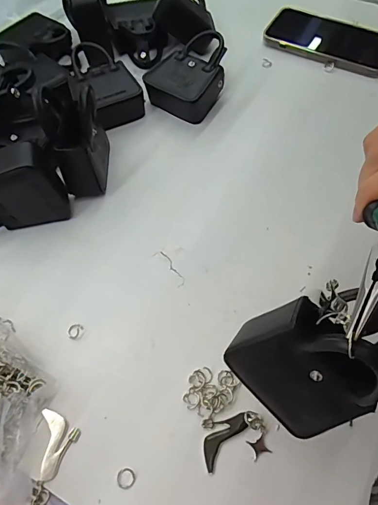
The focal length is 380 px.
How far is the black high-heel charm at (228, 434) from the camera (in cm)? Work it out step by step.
Edge pixels: (203, 444), (266, 430)
Actual span ≈ 4.6 cm
Span in pixels = √((266 - 203)² + (444 - 430)²) = 65 px
Depth = focal length × actual span / span in pixels = 380 × 4.6 / 65 = 26.9 cm
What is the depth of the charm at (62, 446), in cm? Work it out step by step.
Edge pixels: (50, 409), (46, 483)
Actual span ≈ 5.3 cm
Span in pixels = √((50 - 46)² + (483 - 409)²) = 74 px
Depth = focal length × actual span / span in pixels = 380 × 5.3 / 74 = 27.2 cm
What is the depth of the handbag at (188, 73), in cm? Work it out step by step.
Edge pixels: (151, 104), (226, 48)
Actual span ≈ 10.9 cm
Span in pixels = √((226 - 151)² + (104 - 48)²) = 94 px
Depth = focal length × actual span / span in pixels = 380 × 10.9 / 94 = 44.1 cm
